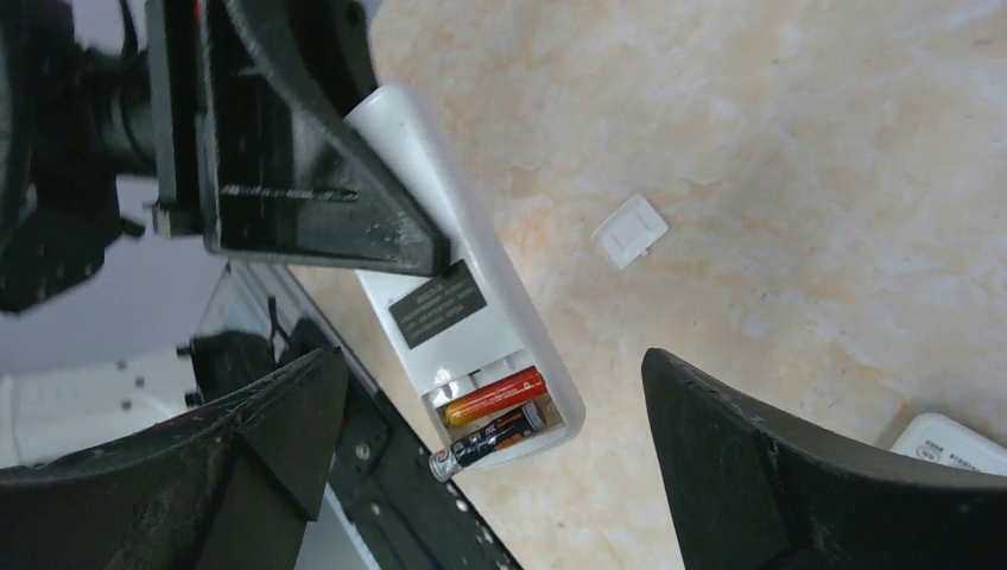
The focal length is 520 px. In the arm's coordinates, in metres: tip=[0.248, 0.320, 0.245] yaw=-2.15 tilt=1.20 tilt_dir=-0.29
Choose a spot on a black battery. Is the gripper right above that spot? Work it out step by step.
Black battery: at (493, 441)
Where the gripper would land: (524, 364)
Error right in the picture: about -0.017 m
Error up in the picture: about -0.025 m
Picture right, in the arm's axes = (cos(yaw), sin(yaw)) = (cos(-2.15), sin(-2.15)) = (-0.547, -0.837)
Picture up, in the arm's axes = (-sin(yaw), cos(yaw)) = (0.837, -0.547)
Move = error right * picture right + error up * picture up = -0.017 * (-0.547, -0.837) + (-0.025) * (0.837, -0.547) = (-0.012, 0.028) m
Target = tip + move = (0.248, 0.320) + (-0.012, 0.028) = (0.236, 0.348) m
Distance to move = sqrt((-0.012)^2 + 0.028^2) = 0.030 m
Lined up (within 0.02 m)? 0.030 >= 0.02, so no
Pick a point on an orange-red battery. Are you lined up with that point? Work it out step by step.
Orange-red battery: at (496, 396)
Where the gripper would land: (524, 364)
Error right in the picture: about -0.013 m
Error up in the picture: about -0.010 m
Picture right, in the arm's axes = (cos(yaw), sin(yaw)) = (cos(-2.15), sin(-2.15)) = (-0.547, -0.837)
Picture up, in the arm's axes = (-sin(yaw), cos(yaw)) = (0.837, -0.547)
Move = error right * picture right + error up * picture up = -0.013 * (-0.547, -0.837) + (-0.010) * (0.837, -0.547) = (-0.001, 0.016) m
Target = tip + move = (0.248, 0.320) + (-0.001, 0.016) = (0.247, 0.336) m
Distance to move = sqrt((-0.001)^2 + 0.016^2) = 0.016 m
Lined up (within 0.02 m)? 0.016 < 0.02, so yes
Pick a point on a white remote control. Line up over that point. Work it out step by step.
White remote control: at (457, 285)
Where the gripper would land: (524, 364)
Error right in the picture: about -0.016 m
Error up in the picture: about 0.024 m
Picture right, in the arm's axes = (cos(yaw), sin(yaw)) = (cos(-2.15), sin(-2.15)) = (-0.547, -0.837)
Picture up, in the arm's axes = (-sin(yaw), cos(yaw)) = (0.837, -0.547)
Move = error right * picture right + error up * picture up = -0.016 * (-0.547, -0.837) + 0.024 * (0.837, -0.547) = (0.029, 0.000) m
Target = tip + move = (0.248, 0.320) + (0.029, 0.000) = (0.277, 0.320) m
Distance to move = sqrt(0.029^2 + 0.000^2) = 0.029 m
Lined up to begin with (within 0.02 m)? 0.029 >= 0.02, so no
